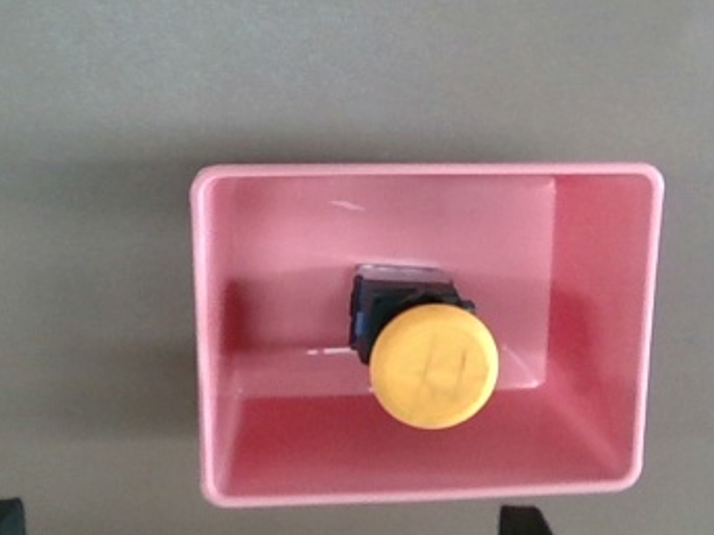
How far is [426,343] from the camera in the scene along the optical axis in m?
0.240

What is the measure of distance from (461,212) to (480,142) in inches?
1.11

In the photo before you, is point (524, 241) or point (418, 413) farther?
point (524, 241)

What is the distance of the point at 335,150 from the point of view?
30.6 cm

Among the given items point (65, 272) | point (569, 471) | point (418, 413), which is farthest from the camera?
point (65, 272)

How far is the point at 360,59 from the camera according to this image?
300mm

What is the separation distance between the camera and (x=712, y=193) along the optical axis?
32.9cm

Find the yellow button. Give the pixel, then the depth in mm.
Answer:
[432,365], 241 mm

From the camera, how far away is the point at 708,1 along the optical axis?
1.021 feet

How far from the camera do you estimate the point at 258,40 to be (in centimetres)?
29.4

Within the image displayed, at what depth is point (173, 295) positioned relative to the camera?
31.1 cm

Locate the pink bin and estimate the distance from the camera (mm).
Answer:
[609,276], 283 mm

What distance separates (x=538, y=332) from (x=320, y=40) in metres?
0.146

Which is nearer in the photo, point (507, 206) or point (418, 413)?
point (418, 413)

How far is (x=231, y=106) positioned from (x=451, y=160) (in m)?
0.087

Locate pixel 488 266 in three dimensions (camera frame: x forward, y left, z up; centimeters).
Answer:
(32.3, -5.2, 0.1)

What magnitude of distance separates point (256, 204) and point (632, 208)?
0.440ft

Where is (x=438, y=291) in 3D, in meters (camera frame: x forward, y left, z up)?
(0.280, -0.028, -0.008)

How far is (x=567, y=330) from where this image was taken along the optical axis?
1.037ft
